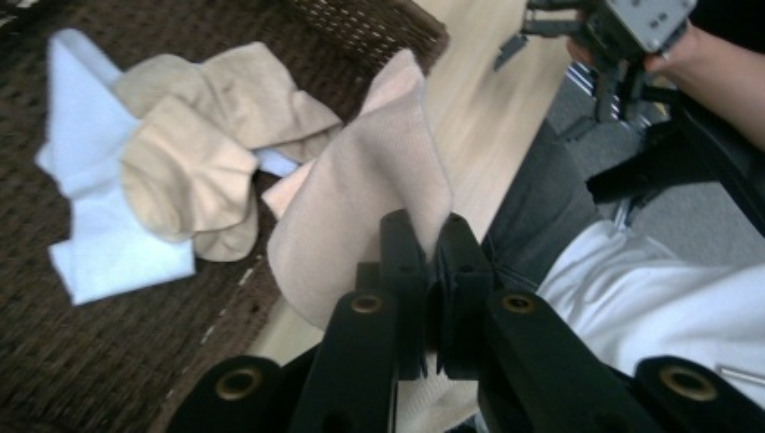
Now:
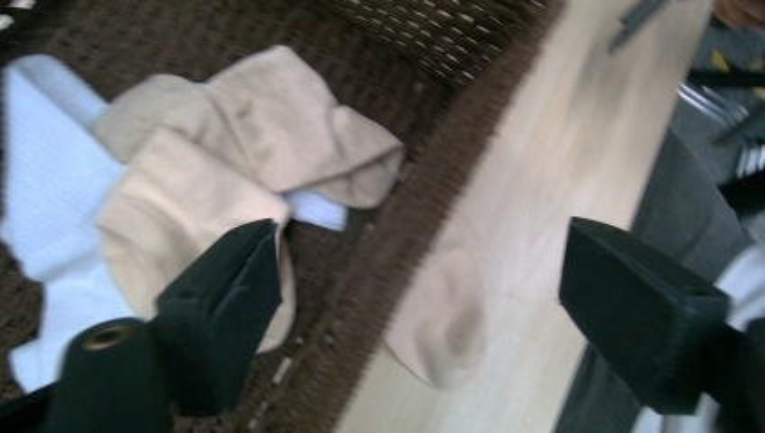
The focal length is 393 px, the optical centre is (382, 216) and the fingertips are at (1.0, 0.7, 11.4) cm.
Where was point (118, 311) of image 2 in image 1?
[128, 224]
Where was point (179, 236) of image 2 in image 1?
[180, 173]
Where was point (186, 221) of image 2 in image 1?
[184, 163]
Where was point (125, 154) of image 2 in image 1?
[140, 111]
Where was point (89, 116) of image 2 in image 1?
[109, 79]
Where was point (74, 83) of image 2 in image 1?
[97, 53]
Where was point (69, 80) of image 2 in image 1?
[93, 50]
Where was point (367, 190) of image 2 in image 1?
[314, 153]
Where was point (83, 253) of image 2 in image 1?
[104, 180]
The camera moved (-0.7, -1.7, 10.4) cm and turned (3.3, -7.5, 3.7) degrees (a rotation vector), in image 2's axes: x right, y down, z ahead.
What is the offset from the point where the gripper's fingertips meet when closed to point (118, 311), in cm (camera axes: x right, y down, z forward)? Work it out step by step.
Same point in image 1: (128, 224)
Lens distortion: small
Corrected for the turn = (128, 224) rotated by (-3.3, 7.5, -3.7) degrees = (196, 259)
Shift in x = 196 - 118 = 78 px
Pixels from centre = 196 - 382 = -186 px
Depth = (focal length * move right - pixels from centre * move ahead) / shift = (393 * (-0.7) - (-186) * 10.4) / 78 = (-275.1 - (-1934.4)) / 78 = 1659.3 / 78 = 21.3 cm
Right of the camera: about -14.5 cm
Down from the camera: about 5.2 cm
From the fingertips = (right, down, depth) - fingertips = (-14.5, 5.2, 21.3) - (1.0, 0.7, 11.4) = (-15.5, 4.5, 9.9) cm
Between the fingers? no
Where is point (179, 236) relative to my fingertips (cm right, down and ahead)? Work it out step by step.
Same point in image 1: (180, 173)
Lens distortion: small
Corrected for the turn = (180, 173) rotated by (-3.3, 7.5, -3.7) degrees = (240, 208)
Shift in x = 240 - 179 = 61 px
Pixels from centre = 240 - 382 = -142 px
Depth = (focal length * move right - pixels from centre * move ahead) / shift = (393 * (-0.7) - (-142) * 10.4) / 61 = (-275.1 - (-1476.8)) / 61 = 1201.7 / 61 = 19.7 cm
Right of the camera = (x - centre x) * depth / focal length = (179 - 382) * 19.7 / 393 = -10.2 cm
Down from the camera = (y - centre y) * depth / focal length = (236 - 216) * 19.7 / 393 = 1.0 cm
From the fingertips = (right, down, depth) - fingertips = (-10.2, 1.0, 19.7) - (1.0, 0.7, 11.4) = (-11.2, 0.3, 8.3) cm
Between the fingers? no
